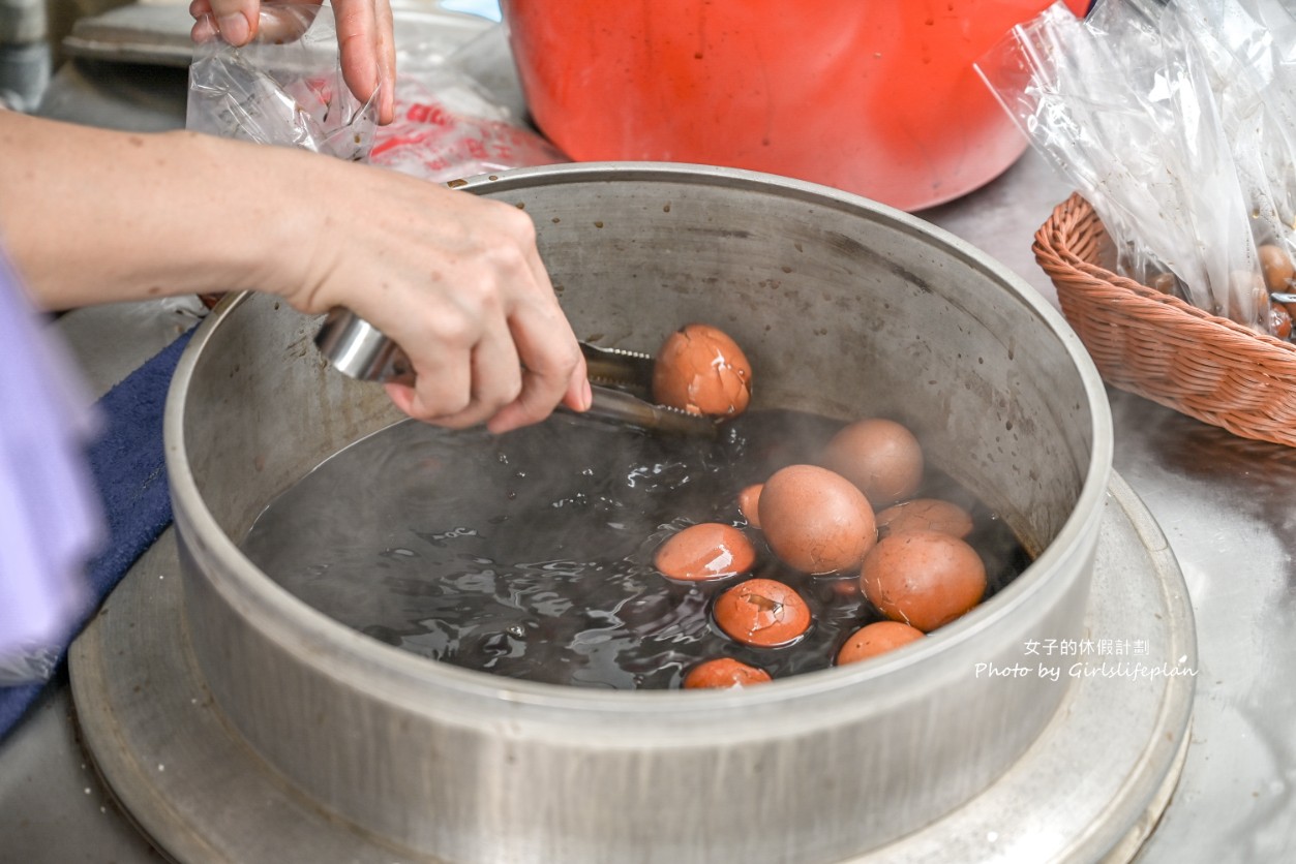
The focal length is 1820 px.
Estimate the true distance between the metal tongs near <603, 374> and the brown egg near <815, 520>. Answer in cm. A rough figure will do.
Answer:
16
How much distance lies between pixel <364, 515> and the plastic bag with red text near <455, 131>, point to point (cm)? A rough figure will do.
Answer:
34
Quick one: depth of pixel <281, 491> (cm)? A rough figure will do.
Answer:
86
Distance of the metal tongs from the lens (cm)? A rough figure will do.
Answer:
91
